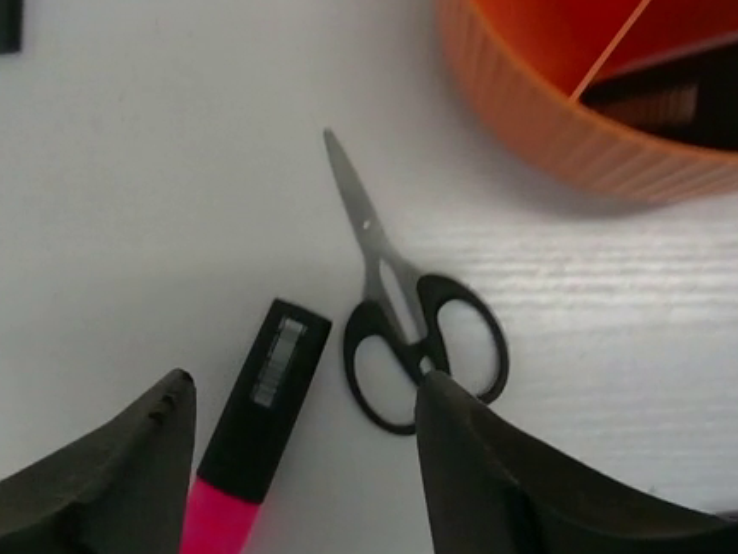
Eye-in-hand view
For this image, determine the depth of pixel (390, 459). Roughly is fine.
The depth is 250mm.

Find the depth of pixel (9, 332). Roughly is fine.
262mm or so.

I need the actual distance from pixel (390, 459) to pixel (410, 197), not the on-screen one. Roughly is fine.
~97mm

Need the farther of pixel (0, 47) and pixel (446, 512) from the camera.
It's pixel (0, 47).

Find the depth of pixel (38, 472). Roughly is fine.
87mm or so.

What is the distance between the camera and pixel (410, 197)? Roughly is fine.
Close to 253mm.

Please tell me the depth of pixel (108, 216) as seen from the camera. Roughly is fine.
Roughly 261mm.

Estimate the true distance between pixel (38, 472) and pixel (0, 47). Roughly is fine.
I get 232mm.

